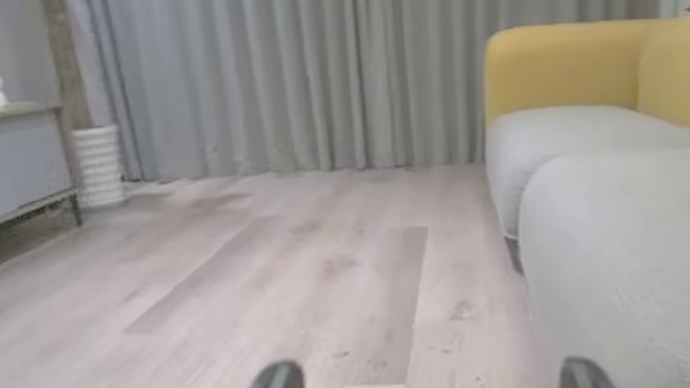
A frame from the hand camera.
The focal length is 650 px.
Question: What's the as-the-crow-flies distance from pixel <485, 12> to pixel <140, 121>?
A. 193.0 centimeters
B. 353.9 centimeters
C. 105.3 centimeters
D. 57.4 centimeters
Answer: A.

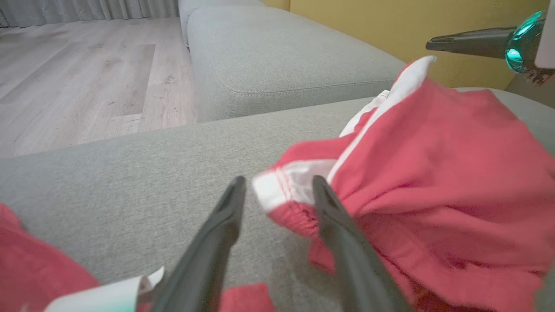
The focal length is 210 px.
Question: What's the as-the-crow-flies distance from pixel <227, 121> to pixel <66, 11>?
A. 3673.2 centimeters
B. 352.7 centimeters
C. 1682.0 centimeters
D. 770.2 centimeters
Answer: B.

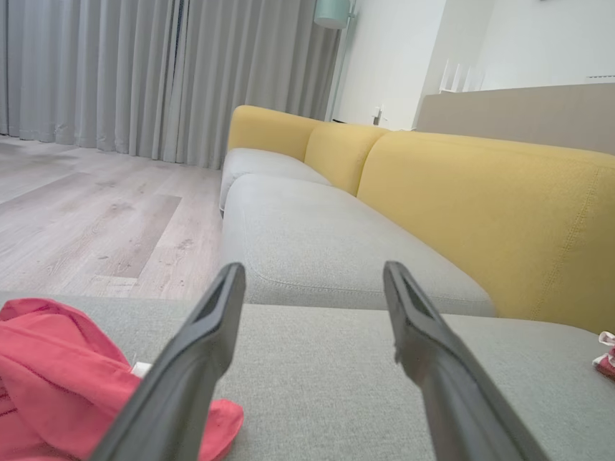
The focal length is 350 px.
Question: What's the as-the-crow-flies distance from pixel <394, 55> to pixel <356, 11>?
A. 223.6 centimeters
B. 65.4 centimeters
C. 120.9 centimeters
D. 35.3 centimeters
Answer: C.

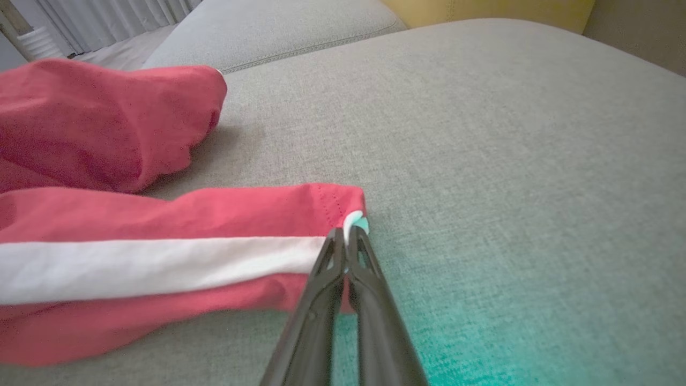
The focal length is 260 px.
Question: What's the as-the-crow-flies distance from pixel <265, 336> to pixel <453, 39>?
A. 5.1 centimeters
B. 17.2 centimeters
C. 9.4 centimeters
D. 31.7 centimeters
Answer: D.

